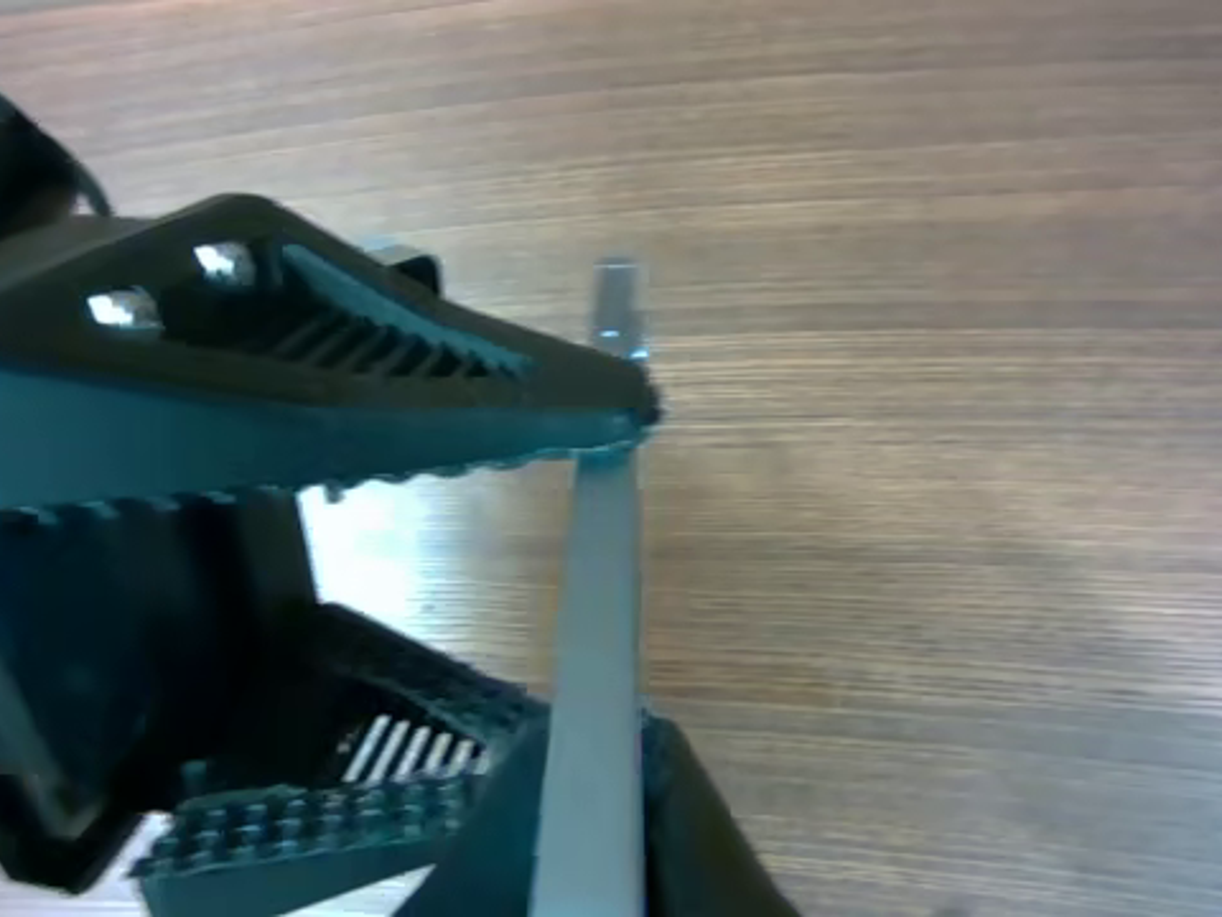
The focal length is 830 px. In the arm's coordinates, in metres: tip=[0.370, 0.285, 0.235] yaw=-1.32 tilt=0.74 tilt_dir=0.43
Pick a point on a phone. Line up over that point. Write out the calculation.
Phone: pixel (604, 561)
Where the gripper would land: (598, 759)
Offset right in the picture ≈ 0.002 m
Offset up in the picture ≈ 0.022 m
Picture right, in the arm's axes = (cos(yaw), sin(yaw)) = (cos(-1.32), sin(-1.32)) = (0.248, -0.969)
Picture up, in the arm's axes = (-sin(yaw), cos(yaw)) = (0.969, 0.248)
Move = offset right * picture right + offset up * picture up = 0.002 * (0.248, -0.969) + 0.022 * (0.969, 0.248) = (0.022, 0.004) m
New position = tip + move = (0.370, 0.285) + (0.022, 0.004) = (0.392, 0.289) m
Distance to move = sqrt(0.022^2 + 0.004^2) = 0.022 m
Lined up already (within 0.02 m)? 0.022 >= 0.02, so no
